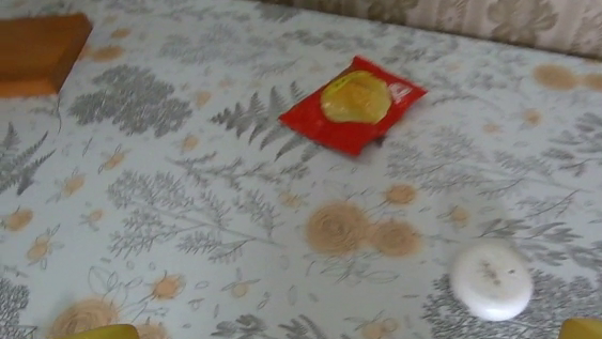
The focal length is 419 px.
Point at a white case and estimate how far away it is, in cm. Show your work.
Location: (491, 281)
Opposite edges: (474, 246), (509, 318)
Apparent span = √((509 − 474)² + (318 − 246)²) = 80 px
Real span ≈ 4.7 cm
Depth = focal length × real span / apparent span = 419 × 4.7 / 80 = 24.6 cm
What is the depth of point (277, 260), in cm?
28.4
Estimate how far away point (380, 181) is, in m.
0.325
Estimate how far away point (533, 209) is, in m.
0.305
